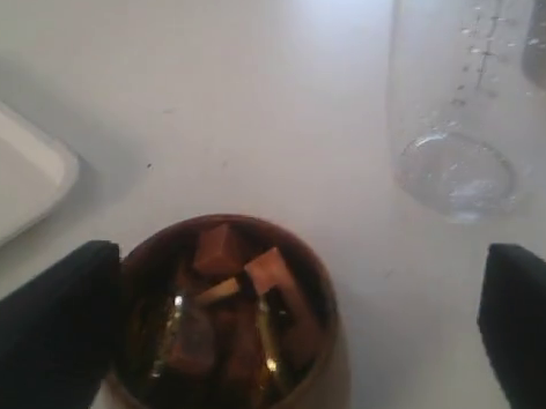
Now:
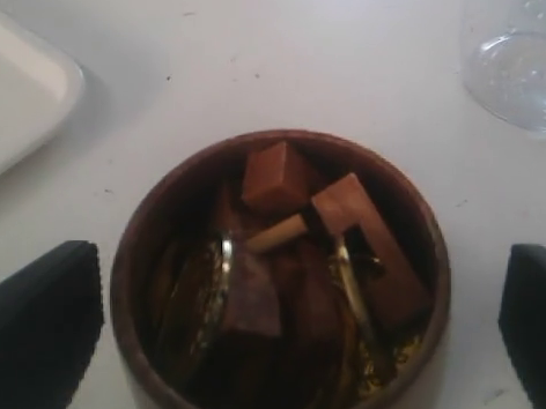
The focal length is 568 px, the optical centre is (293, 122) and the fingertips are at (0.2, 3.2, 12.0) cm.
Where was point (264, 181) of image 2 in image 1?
[209, 253]
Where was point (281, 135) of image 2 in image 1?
[224, 219]
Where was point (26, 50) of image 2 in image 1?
[31, 141]
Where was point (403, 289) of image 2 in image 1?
[308, 334]
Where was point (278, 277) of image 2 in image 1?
[217, 324]
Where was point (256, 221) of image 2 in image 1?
[203, 282]
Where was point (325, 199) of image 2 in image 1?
[254, 266]
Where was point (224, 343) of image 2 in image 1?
[172, 369]
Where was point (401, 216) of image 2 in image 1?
[309, 279]
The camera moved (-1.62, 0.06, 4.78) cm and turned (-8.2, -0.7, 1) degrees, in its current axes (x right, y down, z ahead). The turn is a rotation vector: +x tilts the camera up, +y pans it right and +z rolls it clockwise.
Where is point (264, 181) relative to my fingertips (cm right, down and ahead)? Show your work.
In image 1: (209, 253)
Lens distortion: small
With the camera's turn undone = (209, 253) rotated by (8.2, 0.7, -1) degrees = (219, 171)
Disparity in x = 219 - 264 = -45 px
Pixels from centre = 219 - 293 = -74 px
Depth = (focal length * move right - pixels from centre * move ahead) / disparity = (568 * (-1.62) - (-74) * 4.78) / (-45) = (-920.16 - (-353.72)) / (-45) = -566.44 / (-45) = 12.6 cm
Right of the camera = (x - centre x) * depth / focal length = (264 - 293) * 12.6 / 568 = -0.6 cm
Down from the camera = (y - centre y) * depth / focal length = (181 - 122) * 12.6 / 568 = 1.3 cm
From the fingertips = (right, down, depth) - fingertips = (-0.6, 1.3, 12.6) - (0.2, 3.2, 12.0) = (-0.8, -1.9, 0.6) cm
Between the fingers? maybe
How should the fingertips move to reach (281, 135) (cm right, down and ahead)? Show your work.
In image 1: (224, 219)
Lens distortion: small
With the camera's turn undone = (224, 219) rotated by (8.2, 0.7, -1) degrees = (233, 138)
Disparity in x = 233 - 281 = -48 px
Pixels from centre = 233 - 293 = -60 px
Depth = (focal length * move right - pixels from centre * move ahead) / disparity = (568 * (-1.62) - (-60) * 4.78) / (-48) = (-920.16 - (-286.8)) / (-48) = -633.36 / (-48) = 13.2 cm
Right of the camera = (x - centre x) * depth / focal length = (281 - 293) * 13.2 / 568 = -0.3 cm
Down from the camera = (y - centre y) * depth / focal length = (135 - 122) * 13.2 / 568 = 0.3 cm
From the fingertips = (right, down, depth) - fingertips = (-0.3, 0.3, 13.2) - (0.2, 3.2, 12.0) = (-0.5, -2.9, 1.2) cm
Between the fingers? no
